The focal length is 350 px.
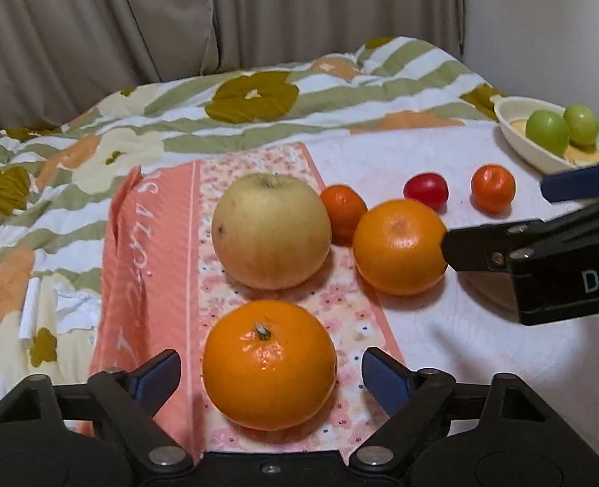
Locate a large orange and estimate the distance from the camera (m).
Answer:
(270,365), 0.118 m

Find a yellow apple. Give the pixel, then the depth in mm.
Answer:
(271,230), 186 mm

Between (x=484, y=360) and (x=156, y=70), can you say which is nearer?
(x=484, y=360)

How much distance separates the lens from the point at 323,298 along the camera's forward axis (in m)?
0.211

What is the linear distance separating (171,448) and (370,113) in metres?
0.844

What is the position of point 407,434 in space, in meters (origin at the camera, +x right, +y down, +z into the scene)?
(0.025, 0.041, 0.067)

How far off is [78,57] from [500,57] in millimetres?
1601

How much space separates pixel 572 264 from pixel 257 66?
137.9cm

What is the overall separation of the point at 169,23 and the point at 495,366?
1248mm

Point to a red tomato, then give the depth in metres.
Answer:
(426, 190), 0.252 metres

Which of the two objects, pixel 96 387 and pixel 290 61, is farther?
pixel 290 61

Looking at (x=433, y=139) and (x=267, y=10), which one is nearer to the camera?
(x=433, y=139)

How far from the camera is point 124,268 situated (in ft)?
0.649

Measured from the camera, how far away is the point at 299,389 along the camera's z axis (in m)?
0.116

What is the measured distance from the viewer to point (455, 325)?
0.188 metres

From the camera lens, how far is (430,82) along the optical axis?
3.226 feet

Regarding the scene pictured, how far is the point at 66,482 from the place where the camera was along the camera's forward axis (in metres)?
0.041

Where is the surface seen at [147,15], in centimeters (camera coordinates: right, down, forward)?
(-48.7, -79.0, 92.8)

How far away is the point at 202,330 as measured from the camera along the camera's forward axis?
0.658ft

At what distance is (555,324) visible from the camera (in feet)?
0.586
